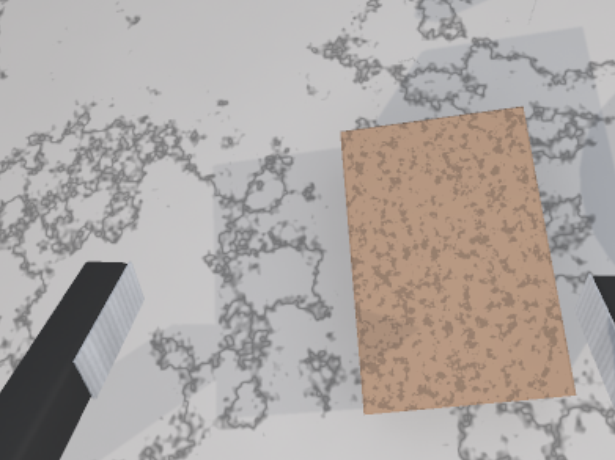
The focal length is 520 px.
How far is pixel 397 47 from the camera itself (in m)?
0.21

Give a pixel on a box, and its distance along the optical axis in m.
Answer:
[452, 266], 0.157 m

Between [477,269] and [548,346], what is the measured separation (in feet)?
0.10

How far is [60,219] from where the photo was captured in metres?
0.23

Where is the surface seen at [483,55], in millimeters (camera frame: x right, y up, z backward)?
(71, 70, -199)

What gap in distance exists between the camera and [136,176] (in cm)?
22.3

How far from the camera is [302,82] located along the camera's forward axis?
21.5 centimetres

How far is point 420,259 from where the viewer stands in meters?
0.16

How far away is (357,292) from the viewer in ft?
0.53

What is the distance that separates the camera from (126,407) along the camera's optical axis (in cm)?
19.9

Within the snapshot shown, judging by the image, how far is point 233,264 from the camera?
0.20 meters

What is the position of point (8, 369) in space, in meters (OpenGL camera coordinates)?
(-0.112, -0.054, -0.214)

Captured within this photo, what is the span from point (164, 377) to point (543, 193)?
155mm

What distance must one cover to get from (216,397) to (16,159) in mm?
136
